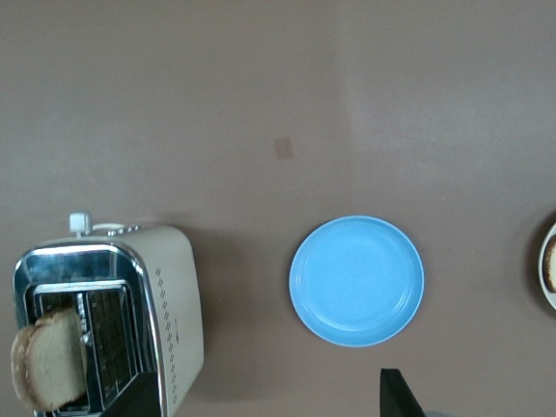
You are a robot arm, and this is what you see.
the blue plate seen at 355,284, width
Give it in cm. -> My estimate is 19.8 cm.
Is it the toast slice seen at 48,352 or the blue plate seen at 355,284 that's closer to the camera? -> The closer one is the toast slice.
